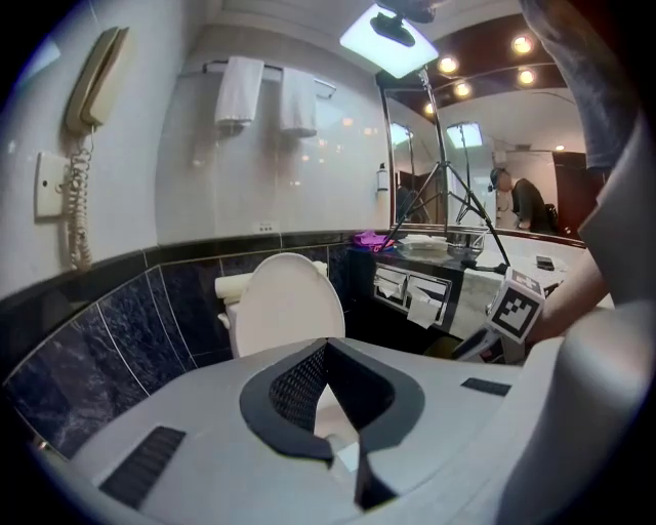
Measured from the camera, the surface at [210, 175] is 17.1 inches away.
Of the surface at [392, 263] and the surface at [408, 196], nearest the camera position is the surface at [392, 263].
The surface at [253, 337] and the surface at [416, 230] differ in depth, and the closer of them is the surface at [253, 337].
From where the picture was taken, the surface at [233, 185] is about 19.0 inches away.
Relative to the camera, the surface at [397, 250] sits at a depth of 27.7 inches.
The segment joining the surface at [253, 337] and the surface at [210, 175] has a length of 21.9 inches.
